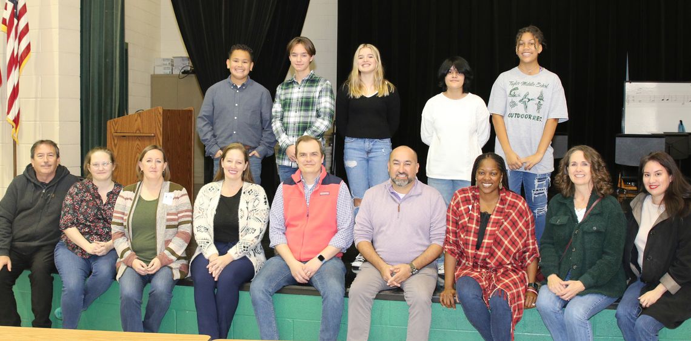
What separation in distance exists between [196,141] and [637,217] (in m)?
5.20

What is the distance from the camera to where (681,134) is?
564 cm

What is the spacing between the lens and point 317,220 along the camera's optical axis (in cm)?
311

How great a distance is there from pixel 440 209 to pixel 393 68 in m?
4.42

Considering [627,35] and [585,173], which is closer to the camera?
[585,173]

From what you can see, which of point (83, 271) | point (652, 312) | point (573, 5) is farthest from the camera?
point (573, 5)

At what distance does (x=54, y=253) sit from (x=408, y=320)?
2.04 metres

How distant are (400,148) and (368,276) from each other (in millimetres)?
691

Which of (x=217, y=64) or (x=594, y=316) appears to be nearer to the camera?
(x=594, y=316)

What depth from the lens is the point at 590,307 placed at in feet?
8.73

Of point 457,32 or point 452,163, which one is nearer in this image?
point 452,163

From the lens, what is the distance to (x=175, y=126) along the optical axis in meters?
4.43

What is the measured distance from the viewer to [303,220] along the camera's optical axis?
10.3ft

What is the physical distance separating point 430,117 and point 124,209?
1.84 m

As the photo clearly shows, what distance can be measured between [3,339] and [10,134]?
370cm

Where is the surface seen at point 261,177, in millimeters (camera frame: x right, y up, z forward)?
(-747, -59, 5133)

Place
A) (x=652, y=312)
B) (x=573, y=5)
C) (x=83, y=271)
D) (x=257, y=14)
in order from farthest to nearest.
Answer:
(x=573, y=5), (x=257, y=14), (x=83, y=271), (x=652, y=312)

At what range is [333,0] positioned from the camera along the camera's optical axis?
756cm

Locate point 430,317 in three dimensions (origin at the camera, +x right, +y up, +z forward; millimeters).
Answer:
(408, -711, 2781)

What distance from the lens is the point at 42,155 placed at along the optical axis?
3.33 meters

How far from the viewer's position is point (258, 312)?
114 inches

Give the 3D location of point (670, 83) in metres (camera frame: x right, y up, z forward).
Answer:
(3.78, 1.01, 6.71)

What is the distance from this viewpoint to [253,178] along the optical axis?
3707 mm
